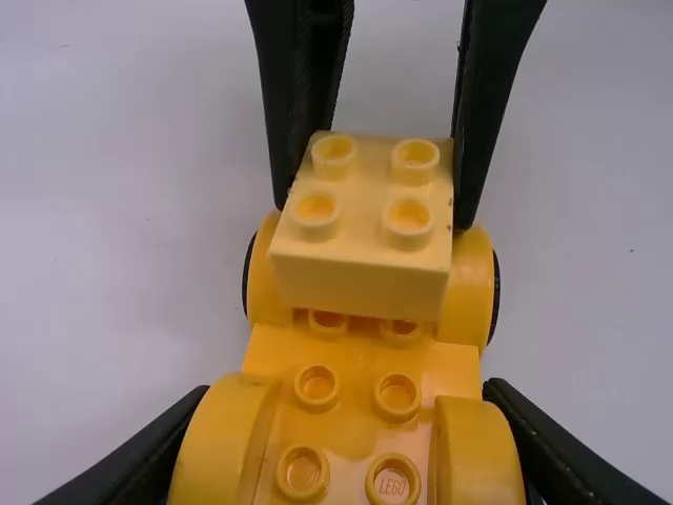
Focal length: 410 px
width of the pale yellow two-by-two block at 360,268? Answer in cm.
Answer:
3.3
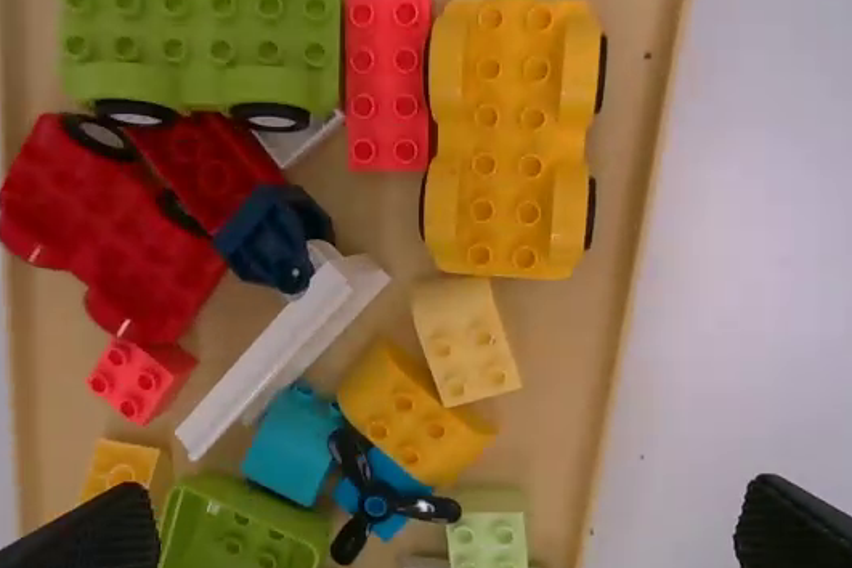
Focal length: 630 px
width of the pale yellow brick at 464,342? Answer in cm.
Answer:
3.3
